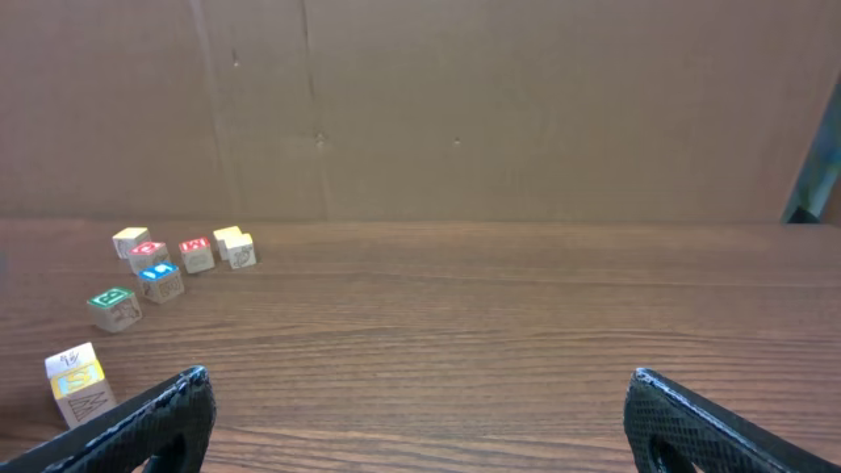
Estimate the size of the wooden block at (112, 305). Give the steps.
True size ≈ 3.8 cm
Opposite edges: (106, 292), (124, 327)
Size in pixels = √((124 − 106)² + (327 − 292)²) = 39 px
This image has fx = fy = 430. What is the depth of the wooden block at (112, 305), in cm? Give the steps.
Depth = focal length × true size ÷ size in pixels = 430 × 3.8 ÷ 39 = 41.9 cm
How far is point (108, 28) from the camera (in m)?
0.547
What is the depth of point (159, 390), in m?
0.078
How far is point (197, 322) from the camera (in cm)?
42.2
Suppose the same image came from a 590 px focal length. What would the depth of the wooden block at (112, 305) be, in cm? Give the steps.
Depth = focal length × true size ÷ size in pixels = 590 × 3.8 ÷ 39 = 57.5 cm
